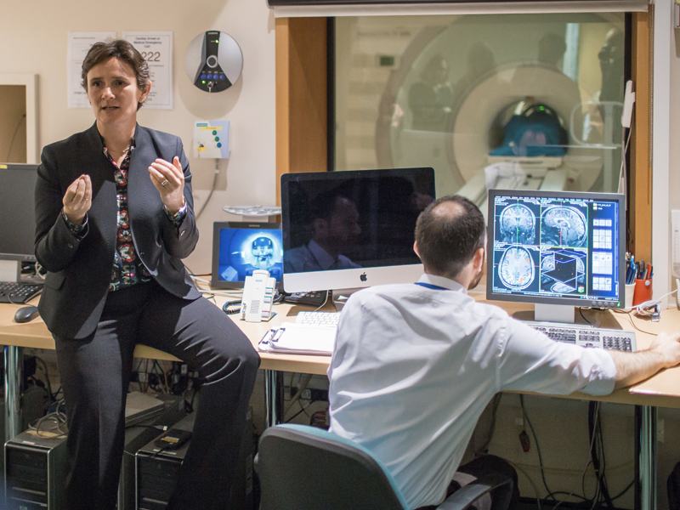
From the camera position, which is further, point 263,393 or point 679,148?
point 263,393

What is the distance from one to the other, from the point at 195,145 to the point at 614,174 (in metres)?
1.70

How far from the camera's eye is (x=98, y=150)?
1.82m

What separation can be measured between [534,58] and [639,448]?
153 centimetres

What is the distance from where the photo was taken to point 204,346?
172 centimetres

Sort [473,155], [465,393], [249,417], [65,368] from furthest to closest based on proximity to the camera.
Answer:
[473,155] → [249,417] → [65,368] → [465,393]

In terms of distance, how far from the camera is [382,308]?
1212 millimetres

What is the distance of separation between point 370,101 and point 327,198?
2.56 feet

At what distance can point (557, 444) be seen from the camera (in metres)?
2.29

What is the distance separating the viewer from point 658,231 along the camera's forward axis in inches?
82.4

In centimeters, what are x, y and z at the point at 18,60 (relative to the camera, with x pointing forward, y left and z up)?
(263, 140, 85)

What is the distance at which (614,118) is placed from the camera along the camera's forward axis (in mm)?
2367

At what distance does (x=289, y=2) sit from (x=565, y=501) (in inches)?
84.3

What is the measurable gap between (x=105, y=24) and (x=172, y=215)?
123 centimetres

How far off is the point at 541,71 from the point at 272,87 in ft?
3.55

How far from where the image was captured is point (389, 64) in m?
2.58

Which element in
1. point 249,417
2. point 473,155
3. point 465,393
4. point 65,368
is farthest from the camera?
point 473,155

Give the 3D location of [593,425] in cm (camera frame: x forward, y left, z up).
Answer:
(222, -93, -63)

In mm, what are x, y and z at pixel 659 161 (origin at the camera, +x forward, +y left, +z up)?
(2062, -1090, 318)

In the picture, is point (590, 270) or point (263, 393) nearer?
point (590, 270)

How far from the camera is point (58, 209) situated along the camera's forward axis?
1795 mm

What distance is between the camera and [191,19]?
2.49m
